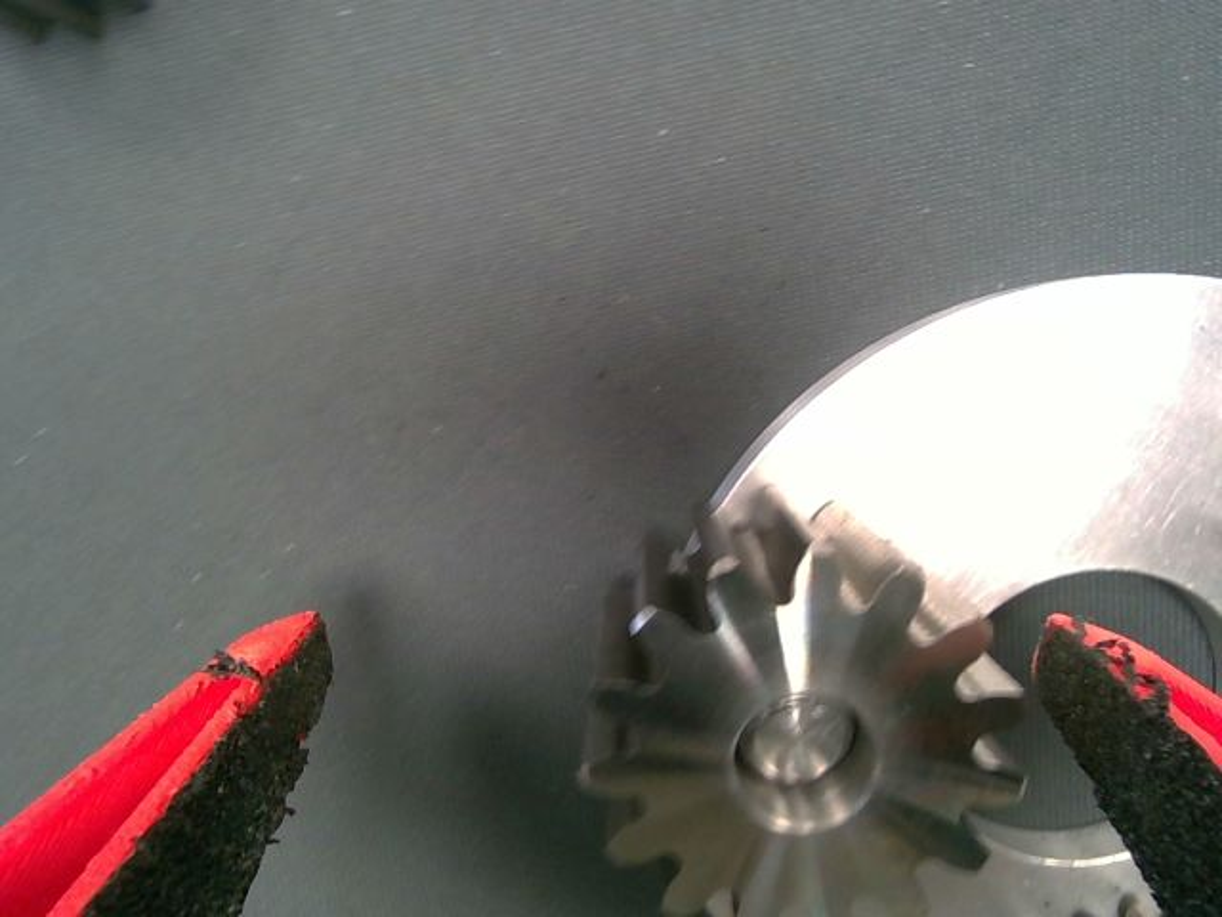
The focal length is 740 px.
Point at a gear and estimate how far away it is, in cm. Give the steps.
Location: (787, 749)
Edges: (623, 651), (980, 841)
Size in the image = sqrt((980 - 623)**2 + (841 - 651)**2) = 404 px
Real size ~ 4.7 cm
Depth = focal length * real size / size in the image = 740 * 4.7 / 404 = 8.6 cm
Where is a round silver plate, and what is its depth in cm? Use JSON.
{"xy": [1028, 438], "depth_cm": 10.5}
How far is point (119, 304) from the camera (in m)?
0.109
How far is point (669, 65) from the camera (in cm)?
10.3
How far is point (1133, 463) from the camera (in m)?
0.106
